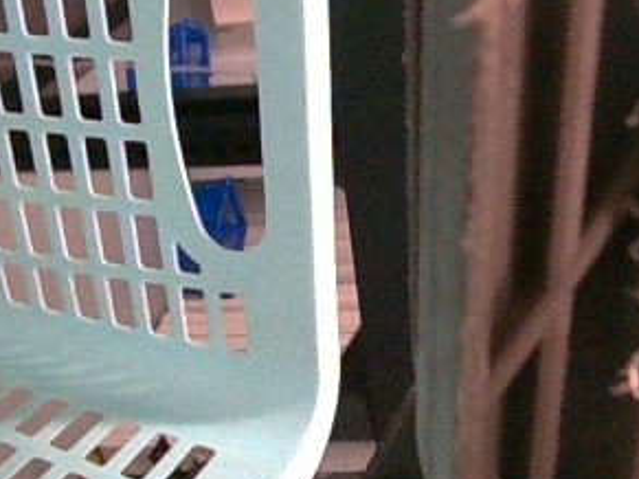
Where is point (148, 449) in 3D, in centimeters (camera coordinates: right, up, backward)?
(-5.8, -7.2, -30.8)

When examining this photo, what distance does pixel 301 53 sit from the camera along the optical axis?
0.254 meters

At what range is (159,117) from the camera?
0.958 ft

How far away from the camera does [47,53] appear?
306mm

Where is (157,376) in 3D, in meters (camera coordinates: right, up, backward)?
(-0.059, -0.051, -0.330)

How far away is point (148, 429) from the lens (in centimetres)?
31.3

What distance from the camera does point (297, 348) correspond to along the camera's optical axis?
30.4cm

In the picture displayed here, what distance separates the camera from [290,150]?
0.271m

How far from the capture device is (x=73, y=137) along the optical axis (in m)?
0.315

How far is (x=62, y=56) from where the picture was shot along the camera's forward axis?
0.988 ft

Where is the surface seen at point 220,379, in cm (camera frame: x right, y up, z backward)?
(-3.5, -5.1, -32.3)

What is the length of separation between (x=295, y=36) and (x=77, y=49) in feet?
0.281

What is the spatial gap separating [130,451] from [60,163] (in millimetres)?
112

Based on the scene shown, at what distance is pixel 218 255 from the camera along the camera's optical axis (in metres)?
0.308
